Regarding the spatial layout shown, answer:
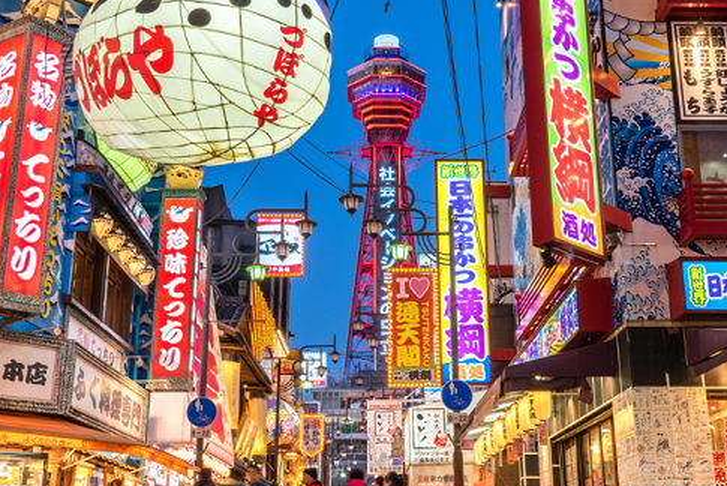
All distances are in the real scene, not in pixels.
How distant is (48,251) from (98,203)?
3.99 meters

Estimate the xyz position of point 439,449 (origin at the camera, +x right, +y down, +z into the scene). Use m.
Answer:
(2.32, 6.23, 26.03)

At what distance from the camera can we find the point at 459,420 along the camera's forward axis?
20.8 meters

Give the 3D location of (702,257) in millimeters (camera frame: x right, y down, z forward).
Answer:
(5494, 231, 13847)

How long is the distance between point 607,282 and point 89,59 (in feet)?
33.8

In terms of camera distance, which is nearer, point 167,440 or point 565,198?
point 565,198

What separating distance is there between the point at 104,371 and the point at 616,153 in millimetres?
11179

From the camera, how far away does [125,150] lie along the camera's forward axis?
289 inches

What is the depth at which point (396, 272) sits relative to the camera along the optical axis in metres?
26.9

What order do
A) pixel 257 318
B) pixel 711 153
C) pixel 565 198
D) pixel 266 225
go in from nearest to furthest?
pixel 565 198, pixel 711 153, pixel 266 225, pixel 257 318

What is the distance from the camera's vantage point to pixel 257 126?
23.0 ft

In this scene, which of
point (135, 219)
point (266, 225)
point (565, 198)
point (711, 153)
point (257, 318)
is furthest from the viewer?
point (257, 318)

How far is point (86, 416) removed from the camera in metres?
16.8

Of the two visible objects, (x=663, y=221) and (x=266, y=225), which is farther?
(x=266, y=225)

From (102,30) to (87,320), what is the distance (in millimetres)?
11819

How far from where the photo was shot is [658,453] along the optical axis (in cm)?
1338

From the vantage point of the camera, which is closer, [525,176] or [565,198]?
[565,198]

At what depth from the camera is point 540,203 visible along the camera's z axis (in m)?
12.4

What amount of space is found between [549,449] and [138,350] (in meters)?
10.6

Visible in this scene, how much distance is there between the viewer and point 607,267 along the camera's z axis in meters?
15.0

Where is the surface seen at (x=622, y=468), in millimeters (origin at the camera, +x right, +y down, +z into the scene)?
(4321, 3757, 14241)

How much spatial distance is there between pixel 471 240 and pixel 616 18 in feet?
28.0

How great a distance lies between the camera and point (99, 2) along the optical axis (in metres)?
7.19
